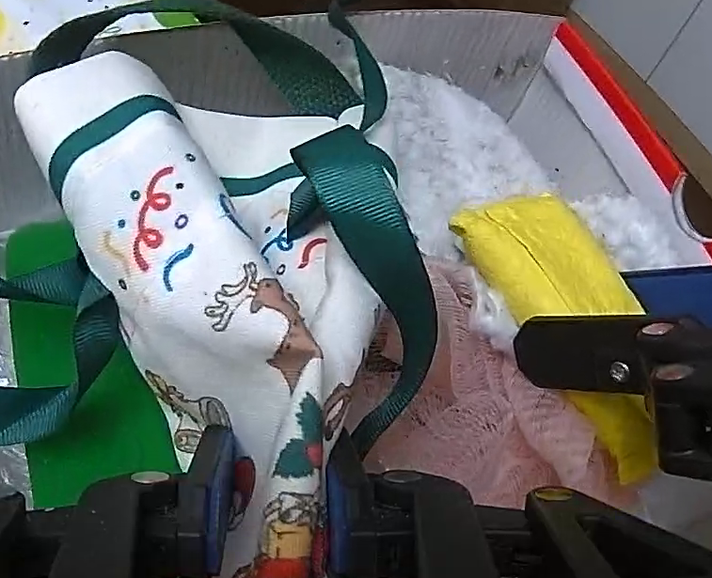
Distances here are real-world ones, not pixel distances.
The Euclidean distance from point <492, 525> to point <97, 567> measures 55 millimeters.
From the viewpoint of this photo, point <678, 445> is 111 millimeters away.
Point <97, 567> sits 70 millimeters from the camera.
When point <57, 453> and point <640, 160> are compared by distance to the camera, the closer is point <57, 453>.
